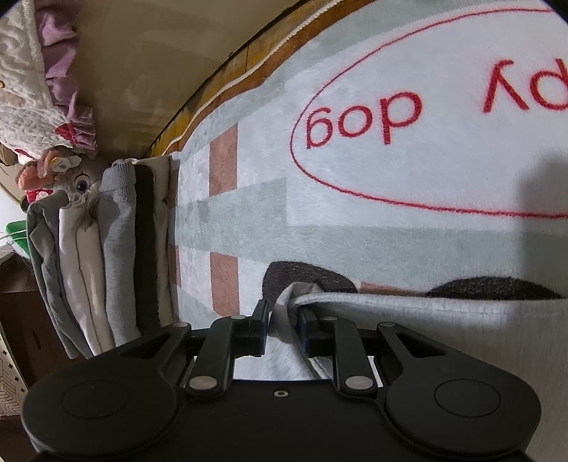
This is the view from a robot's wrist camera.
distance the point at (x=265, y=148) and the point at (x=440, y=317)
Use m. Reply in plain English.
Answer:
Looks like 0.169 meters.
The point at (x=226, y=117) or the point at (x=417, y=312), farther from camera? Reply in plain English.
Answer:
The point at (x=226, y=117) sits farther back.
For the point at (x=150, y=134) and the point at (x=440, y=317), whose distance to the camera is larger? Reply in plain English.
Answer:
The farther one is the point at (x=150, y=134).
Could you estimate how much farther the point at (x=265, y=148) is from the camera than the point at (x=418, y=270)? Use m. Reply in plain English.
Answer:
Looks like 0.090 meters.
